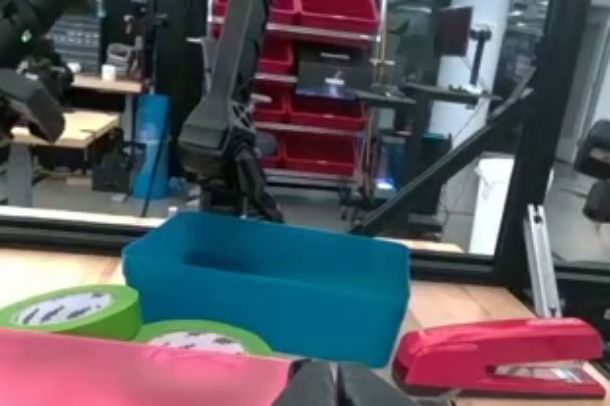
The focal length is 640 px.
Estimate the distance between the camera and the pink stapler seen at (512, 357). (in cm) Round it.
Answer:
Around 51 centimetres
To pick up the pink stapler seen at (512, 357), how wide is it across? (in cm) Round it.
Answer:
Around 6 centimetres
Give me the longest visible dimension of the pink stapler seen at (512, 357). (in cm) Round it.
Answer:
Around 18 centimetres
